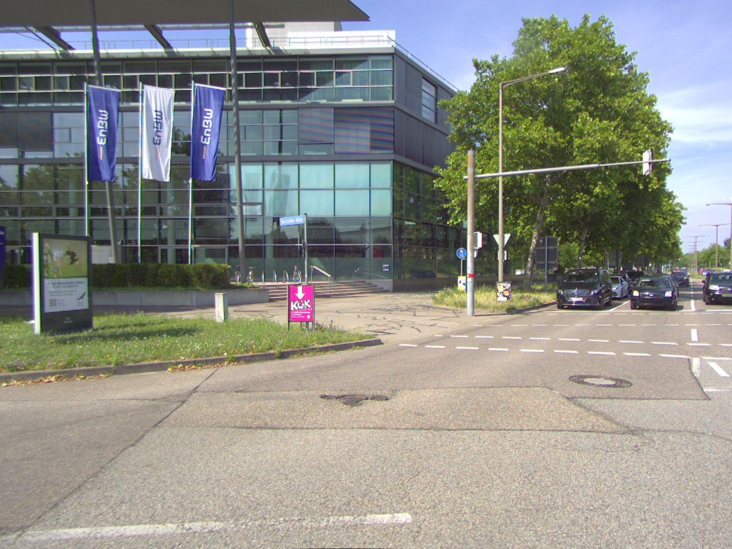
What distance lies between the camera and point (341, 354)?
924cm

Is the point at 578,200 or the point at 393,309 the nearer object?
the point at 393,309

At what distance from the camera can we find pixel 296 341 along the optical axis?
984cm

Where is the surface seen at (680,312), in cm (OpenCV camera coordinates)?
(1205, 140, 1785)

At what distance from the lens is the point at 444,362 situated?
27.4 feet

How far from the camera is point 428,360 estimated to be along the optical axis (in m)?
8.69

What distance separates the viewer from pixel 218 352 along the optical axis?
872 centimetres

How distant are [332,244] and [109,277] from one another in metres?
15.7

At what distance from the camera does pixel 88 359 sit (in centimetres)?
758

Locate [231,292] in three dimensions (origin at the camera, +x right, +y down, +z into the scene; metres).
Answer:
(-6.41, 0.81, 21.17)

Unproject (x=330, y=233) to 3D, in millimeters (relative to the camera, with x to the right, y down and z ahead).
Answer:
(-2595, -2895, 32611)

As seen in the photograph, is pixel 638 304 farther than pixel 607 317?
Yes

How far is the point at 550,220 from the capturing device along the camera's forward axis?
126 ft

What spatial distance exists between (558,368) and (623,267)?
239 ft

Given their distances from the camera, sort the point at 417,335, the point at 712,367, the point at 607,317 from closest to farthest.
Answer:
the point at 712,367 < the point at 417,335 < the point at 607,317

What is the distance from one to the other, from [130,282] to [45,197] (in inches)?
1003

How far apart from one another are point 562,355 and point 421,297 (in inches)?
631

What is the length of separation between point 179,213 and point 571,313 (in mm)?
32434

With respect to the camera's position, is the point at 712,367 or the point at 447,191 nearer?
the point at 712,367

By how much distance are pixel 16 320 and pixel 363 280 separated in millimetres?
21674

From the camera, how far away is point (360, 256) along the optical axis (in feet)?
107

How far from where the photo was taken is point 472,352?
937 cm

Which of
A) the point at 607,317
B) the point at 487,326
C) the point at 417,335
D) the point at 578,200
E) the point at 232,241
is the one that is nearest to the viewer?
the point at 417,335
